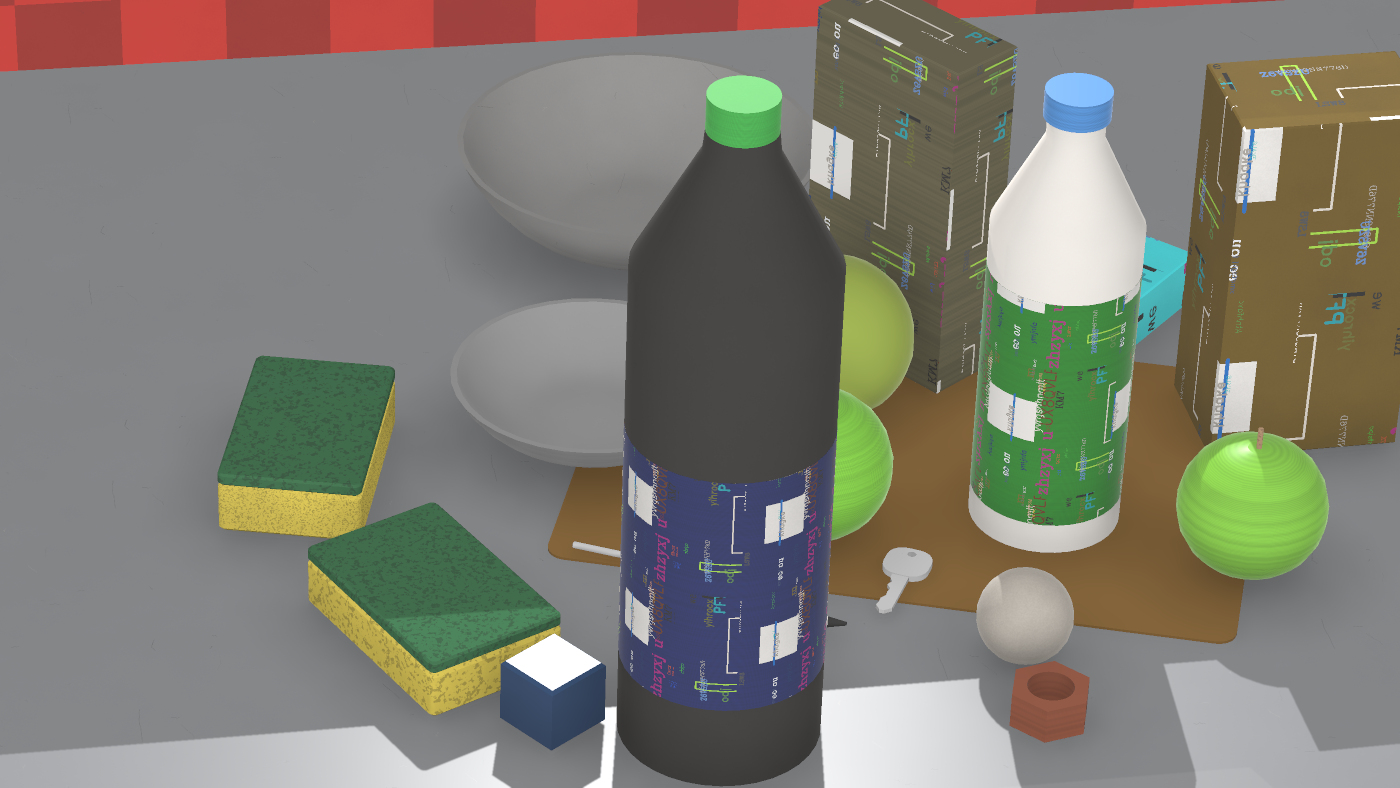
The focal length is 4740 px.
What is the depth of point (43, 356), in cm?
226.3
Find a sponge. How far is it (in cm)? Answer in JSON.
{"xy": [306, 447], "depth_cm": 214.9}
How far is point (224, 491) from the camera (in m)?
2.134
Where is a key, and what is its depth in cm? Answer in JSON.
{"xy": [902, 573], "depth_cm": 212.8}
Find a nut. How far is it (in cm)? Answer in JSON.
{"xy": [1049, 701], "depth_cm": 203.0}
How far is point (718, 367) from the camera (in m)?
1.886
